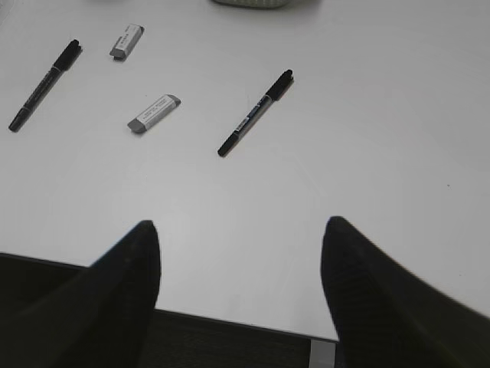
Operator: Please estimate how far the pen lies ahead of the gripper tips along its pointing axis. A rough figure will do. Tell me briefly.
Robot: Roughly 30 cm.
Operator: so is the eraser left of the tool tip or what
Robot: Yes
Operator: Is the pen located at the right of the gripper, in this picture?
Robot: Yes
